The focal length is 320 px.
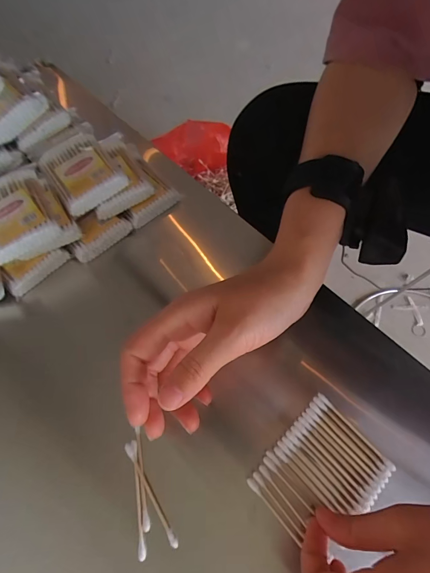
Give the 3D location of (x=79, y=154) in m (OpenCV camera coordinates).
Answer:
(-0.125, -0.122, 0.295)

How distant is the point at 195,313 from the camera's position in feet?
0.620

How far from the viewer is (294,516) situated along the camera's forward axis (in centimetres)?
22.3

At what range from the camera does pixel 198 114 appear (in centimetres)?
159.3

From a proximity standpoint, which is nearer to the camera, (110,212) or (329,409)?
(329,409)

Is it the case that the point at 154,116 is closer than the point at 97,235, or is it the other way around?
the point at 97,235

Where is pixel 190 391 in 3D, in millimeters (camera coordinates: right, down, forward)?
(-14, 60, 181)

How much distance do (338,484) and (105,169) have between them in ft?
1.035

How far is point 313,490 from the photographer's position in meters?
0.229

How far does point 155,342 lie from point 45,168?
8.40 inches

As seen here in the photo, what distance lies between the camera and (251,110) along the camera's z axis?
331 millimetres

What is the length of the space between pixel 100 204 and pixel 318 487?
28.9 cm

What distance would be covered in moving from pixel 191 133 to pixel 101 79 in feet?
2.849

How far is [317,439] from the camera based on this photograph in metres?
0.243

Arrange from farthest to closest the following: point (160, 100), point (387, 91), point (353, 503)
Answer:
1. point (160, 100)
2. point (387, 91)
3. point (353, 503)

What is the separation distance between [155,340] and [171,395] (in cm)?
3.4

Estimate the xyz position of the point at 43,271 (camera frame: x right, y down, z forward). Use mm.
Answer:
(-152, -13, 284)

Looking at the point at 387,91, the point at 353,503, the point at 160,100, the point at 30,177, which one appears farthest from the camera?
the point at 160,100

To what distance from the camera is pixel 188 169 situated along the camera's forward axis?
30.52 inches

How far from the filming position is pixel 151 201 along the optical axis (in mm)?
312

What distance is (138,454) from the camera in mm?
232

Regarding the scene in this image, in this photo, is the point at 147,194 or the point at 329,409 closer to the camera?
the point at 329,409

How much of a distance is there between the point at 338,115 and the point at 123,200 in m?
0.193
